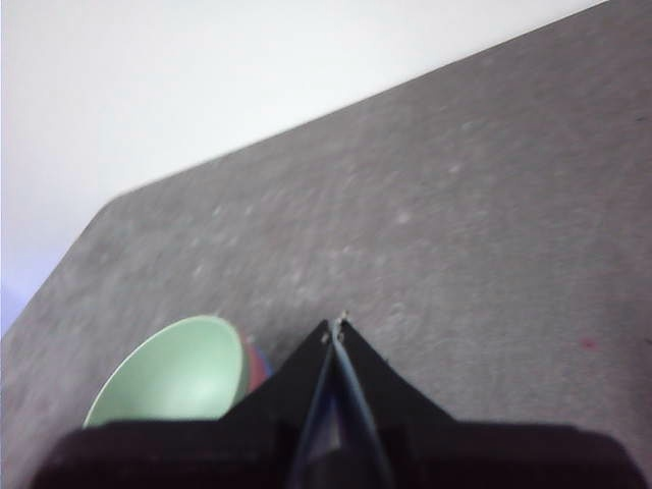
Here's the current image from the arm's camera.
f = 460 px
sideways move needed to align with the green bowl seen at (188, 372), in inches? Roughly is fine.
5 inches to the left.
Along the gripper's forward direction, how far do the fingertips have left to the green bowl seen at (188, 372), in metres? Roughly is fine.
0.24 metres.
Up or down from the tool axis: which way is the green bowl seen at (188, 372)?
Down.
